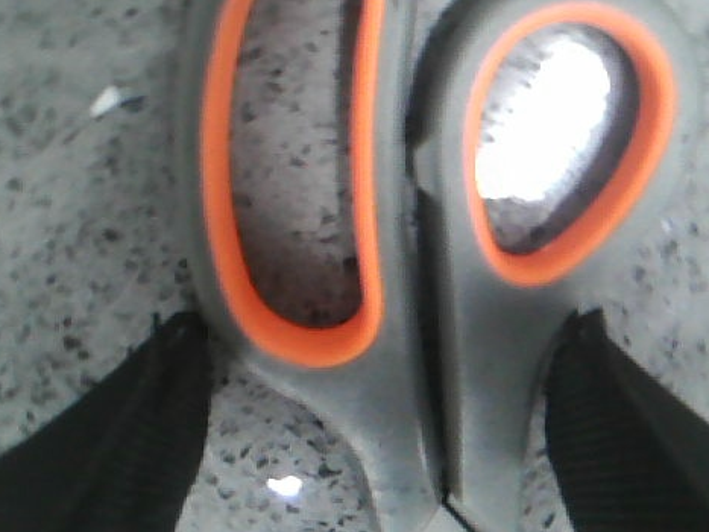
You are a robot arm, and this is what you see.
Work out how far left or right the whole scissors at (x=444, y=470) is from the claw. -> 1 cm right
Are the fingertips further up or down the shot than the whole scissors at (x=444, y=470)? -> up
